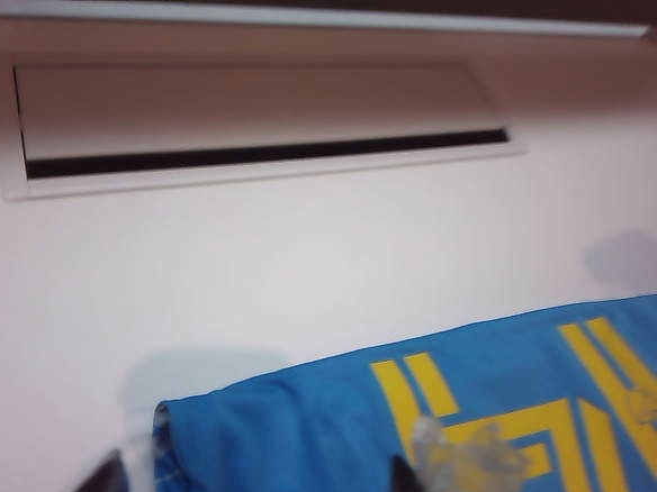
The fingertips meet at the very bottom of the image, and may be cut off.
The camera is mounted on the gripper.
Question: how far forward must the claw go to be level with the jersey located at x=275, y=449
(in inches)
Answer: 4.3

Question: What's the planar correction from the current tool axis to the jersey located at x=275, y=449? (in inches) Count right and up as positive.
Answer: [-0.3, -4.5]

